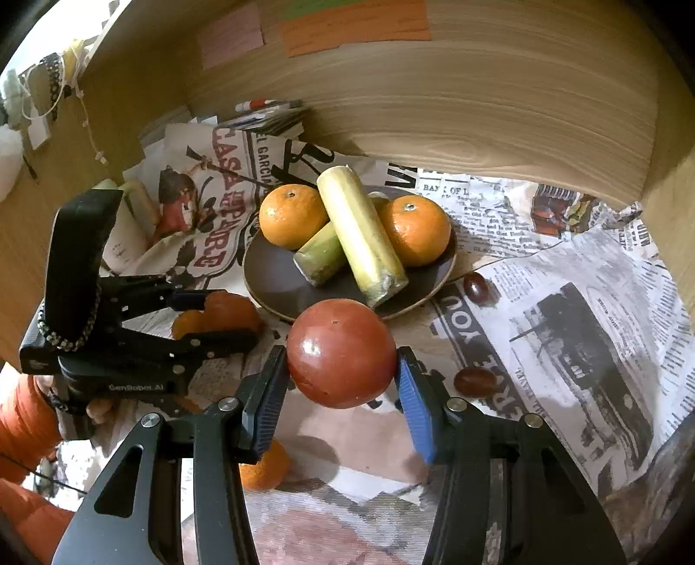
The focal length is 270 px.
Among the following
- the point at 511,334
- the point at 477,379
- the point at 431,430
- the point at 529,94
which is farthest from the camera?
the point at 529,94

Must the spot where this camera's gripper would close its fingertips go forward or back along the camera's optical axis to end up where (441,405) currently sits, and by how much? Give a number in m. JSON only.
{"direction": "back", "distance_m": 0.055}

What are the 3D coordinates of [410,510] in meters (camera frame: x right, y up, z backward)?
(0.036, -0.115, -0.099)

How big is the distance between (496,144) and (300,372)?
34.0 cm

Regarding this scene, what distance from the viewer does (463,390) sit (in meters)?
0.140

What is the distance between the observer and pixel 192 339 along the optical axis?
14.7cm

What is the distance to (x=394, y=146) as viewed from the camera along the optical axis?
0.331 metres

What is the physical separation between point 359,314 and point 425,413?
0.160ft

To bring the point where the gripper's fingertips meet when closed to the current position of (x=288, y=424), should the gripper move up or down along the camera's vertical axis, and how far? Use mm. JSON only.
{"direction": "down", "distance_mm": 48}

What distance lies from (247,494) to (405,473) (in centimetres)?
9.2

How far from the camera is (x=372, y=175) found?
348mm

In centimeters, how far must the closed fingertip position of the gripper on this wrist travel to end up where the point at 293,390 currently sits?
5.7

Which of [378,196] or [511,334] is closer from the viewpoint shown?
[511,334]

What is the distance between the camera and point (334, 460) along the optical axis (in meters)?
0.128

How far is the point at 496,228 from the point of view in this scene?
0.264m

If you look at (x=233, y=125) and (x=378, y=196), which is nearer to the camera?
(x=378, y=196)

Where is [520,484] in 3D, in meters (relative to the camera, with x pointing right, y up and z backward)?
(0.046, -0.050, -0.042)

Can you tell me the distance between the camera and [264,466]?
10.5cm

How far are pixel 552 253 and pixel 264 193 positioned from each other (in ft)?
1.163

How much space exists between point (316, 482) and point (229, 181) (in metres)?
0.360

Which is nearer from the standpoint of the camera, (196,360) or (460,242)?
(196,360)

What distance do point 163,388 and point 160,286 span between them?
0.351 feet

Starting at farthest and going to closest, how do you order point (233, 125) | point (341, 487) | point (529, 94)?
point (233, 125) → point (529, 94) → point (341, 487)

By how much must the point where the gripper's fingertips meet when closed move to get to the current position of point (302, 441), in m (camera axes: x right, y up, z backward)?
(-0.023, -0.054, -0.009)

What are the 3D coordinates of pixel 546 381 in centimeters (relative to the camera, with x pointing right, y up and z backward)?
(14.0, -6.4, -13.3)

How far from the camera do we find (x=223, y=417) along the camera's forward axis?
0.218 ft

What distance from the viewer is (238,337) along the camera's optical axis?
174 mm
